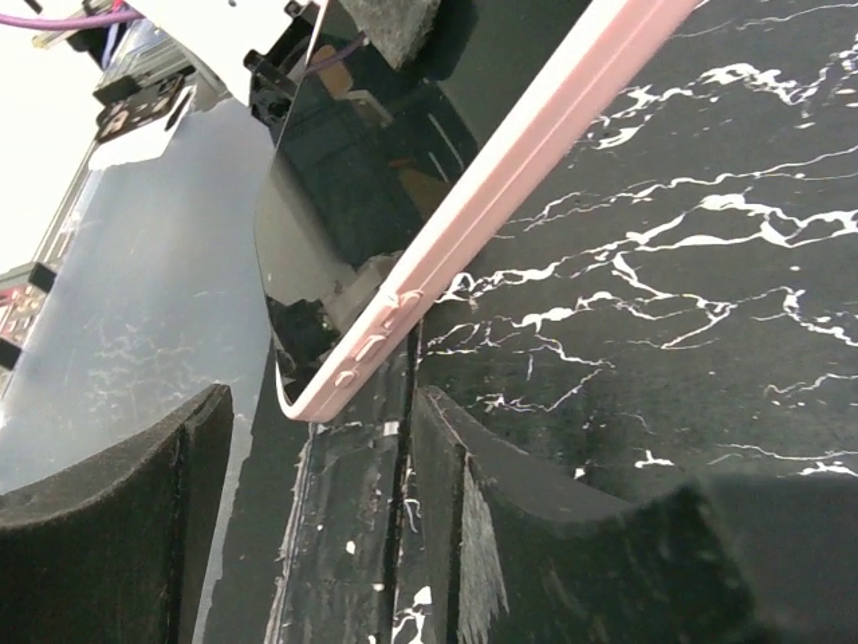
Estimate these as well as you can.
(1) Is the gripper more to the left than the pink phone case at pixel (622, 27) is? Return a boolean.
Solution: True
